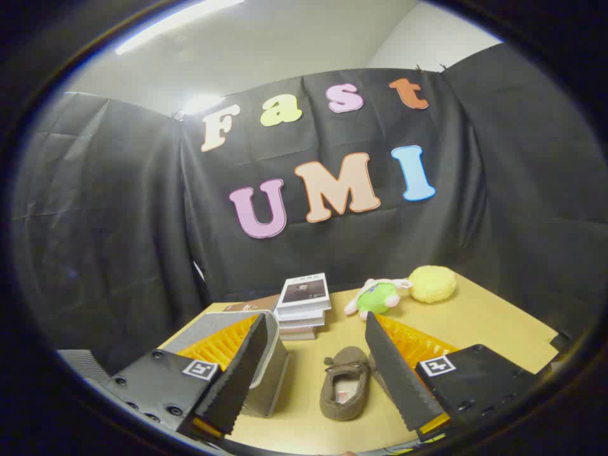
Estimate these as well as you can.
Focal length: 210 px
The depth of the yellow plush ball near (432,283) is 0.565 metres.
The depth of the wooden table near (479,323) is 0.353 metres.
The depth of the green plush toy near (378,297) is 0.576 metres.
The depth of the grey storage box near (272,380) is 0.317 metres.
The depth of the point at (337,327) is 0.596 metres.
